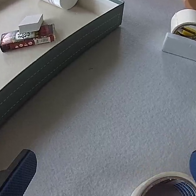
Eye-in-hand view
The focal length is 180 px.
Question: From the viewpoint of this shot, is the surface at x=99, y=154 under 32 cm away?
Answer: yes

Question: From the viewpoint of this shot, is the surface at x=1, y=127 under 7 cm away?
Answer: no

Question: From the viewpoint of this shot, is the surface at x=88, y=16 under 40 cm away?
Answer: yes

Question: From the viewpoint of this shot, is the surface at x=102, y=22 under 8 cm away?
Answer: no

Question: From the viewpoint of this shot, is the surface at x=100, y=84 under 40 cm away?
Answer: yes

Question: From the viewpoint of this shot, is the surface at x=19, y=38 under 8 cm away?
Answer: no

